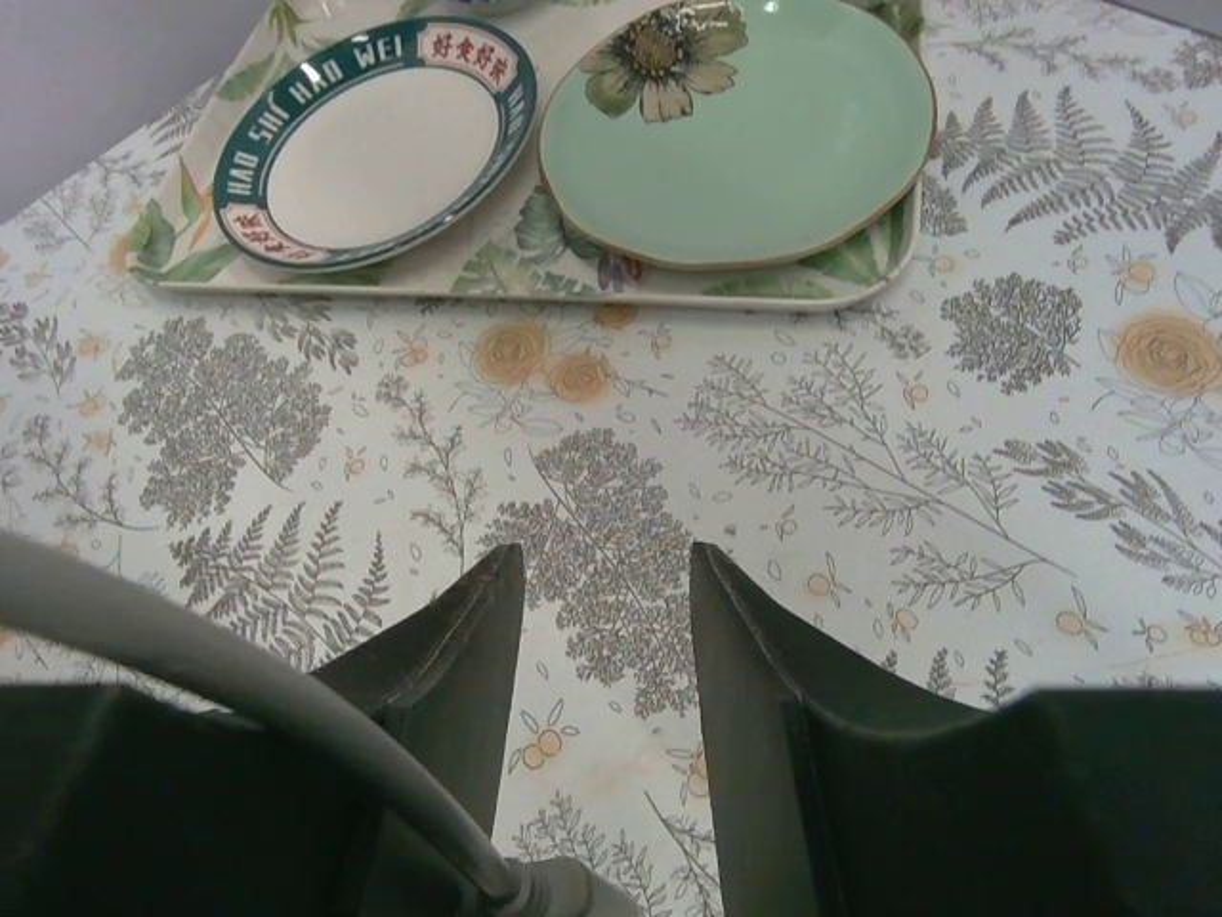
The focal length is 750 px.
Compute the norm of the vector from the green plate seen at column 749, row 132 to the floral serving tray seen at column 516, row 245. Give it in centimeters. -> 13.5 centimeters
